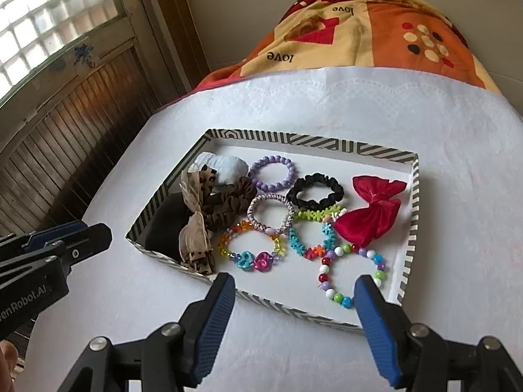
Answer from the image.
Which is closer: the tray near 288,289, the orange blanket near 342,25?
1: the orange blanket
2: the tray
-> 2: the tray
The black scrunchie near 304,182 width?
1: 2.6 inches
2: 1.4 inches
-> 1: 2.6 inches
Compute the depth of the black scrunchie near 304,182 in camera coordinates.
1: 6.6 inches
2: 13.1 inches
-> 2: 13.1 inches
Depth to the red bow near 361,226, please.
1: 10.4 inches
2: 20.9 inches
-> 1: 10.4 inches
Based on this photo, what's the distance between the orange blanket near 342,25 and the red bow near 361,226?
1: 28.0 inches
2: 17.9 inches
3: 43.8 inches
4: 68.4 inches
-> 2: 17.9 inches
